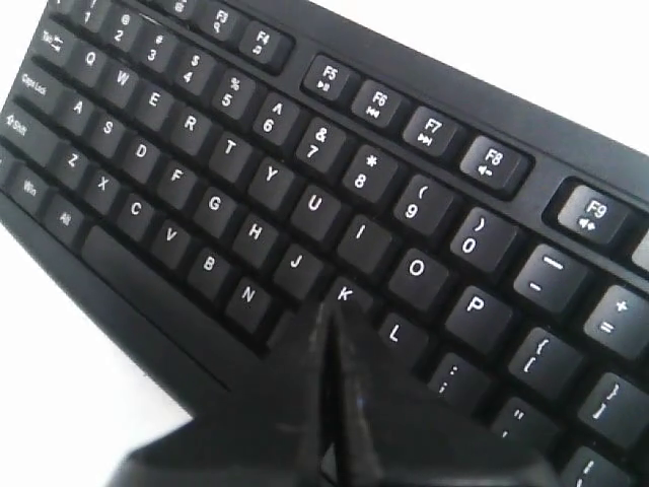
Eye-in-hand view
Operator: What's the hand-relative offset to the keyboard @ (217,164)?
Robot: left 1.5 inches; up 1.3 inches; forward 2.8 inches
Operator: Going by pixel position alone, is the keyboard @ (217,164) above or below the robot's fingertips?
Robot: above
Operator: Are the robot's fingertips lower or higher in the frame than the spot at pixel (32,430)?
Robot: higher
